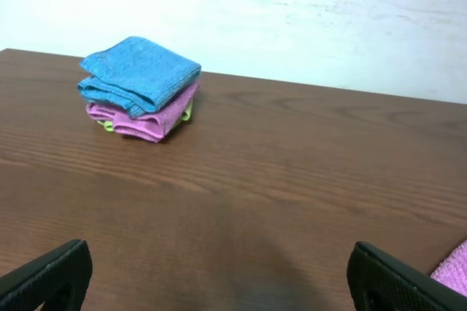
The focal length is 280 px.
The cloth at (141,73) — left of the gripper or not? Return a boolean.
True

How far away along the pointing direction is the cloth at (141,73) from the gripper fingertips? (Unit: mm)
Approx. 315 mm.

